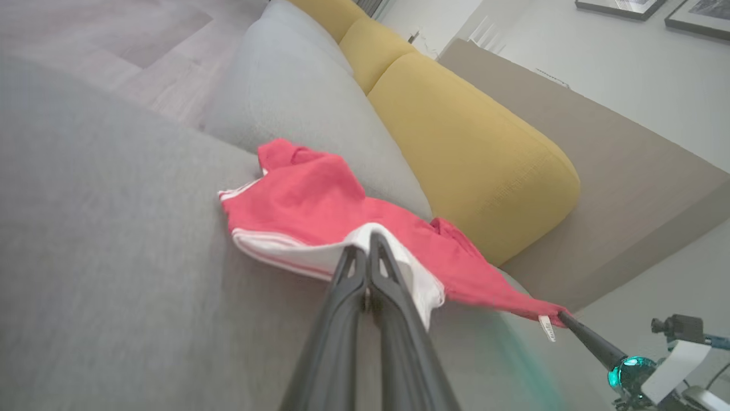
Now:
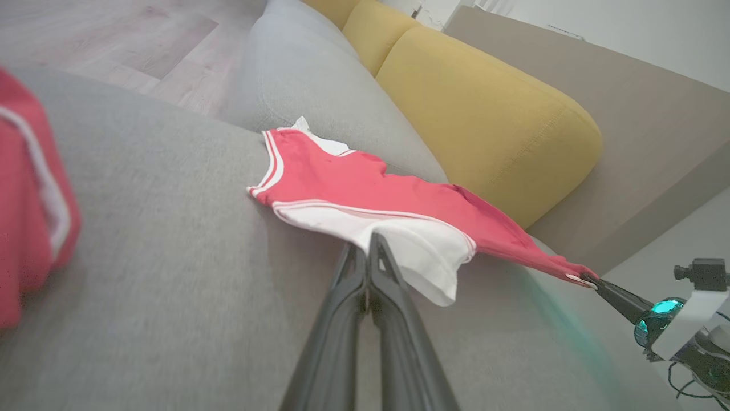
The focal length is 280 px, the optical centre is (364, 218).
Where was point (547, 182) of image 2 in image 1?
[526, 223]
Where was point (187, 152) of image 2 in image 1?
[153, 171]
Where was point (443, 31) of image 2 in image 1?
[438, 60]
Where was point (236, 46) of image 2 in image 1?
[229, 44]
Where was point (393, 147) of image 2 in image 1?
[381, 173]
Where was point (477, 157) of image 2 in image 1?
[461, 190]
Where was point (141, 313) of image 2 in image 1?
[65, 396]
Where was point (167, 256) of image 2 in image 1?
[108, 313]
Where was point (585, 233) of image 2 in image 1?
[557, 275]
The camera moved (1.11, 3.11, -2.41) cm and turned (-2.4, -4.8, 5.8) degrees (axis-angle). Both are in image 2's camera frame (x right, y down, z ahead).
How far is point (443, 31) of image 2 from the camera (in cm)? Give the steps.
Same point in image 1: (438, 60)
Lens distortion: small
Corrected for the turn = (438, 60) rotated by (2.4, 4.8, -5.8) degrees = (448, 32)
Parallax in x = 448 - 443 = 5 px, too small to triangulate
Estimated depth ≈ 171.7 cm
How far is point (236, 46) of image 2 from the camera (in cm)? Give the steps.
Same point in image 1: (229, 44)
Lens distortion: small
Corrected for the turn = (229, 44) rotated by (2.4, 4.8, -5.8) degrees = (237, 48)
Parallax in y = 48 - 46 = 2 px, too small to triangulate
Estimated depth ≈ 175.6 cm
